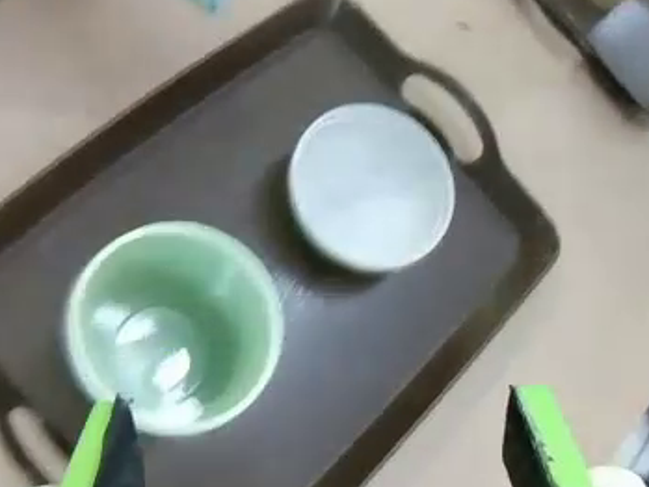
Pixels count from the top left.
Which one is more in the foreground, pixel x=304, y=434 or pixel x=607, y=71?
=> Pixel x=304, y=434
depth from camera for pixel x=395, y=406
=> Roughly 18.1 in
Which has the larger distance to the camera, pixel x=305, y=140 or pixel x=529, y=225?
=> Pixel x=529, y=225
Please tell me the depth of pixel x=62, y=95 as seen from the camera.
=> Roughly 17.7 in
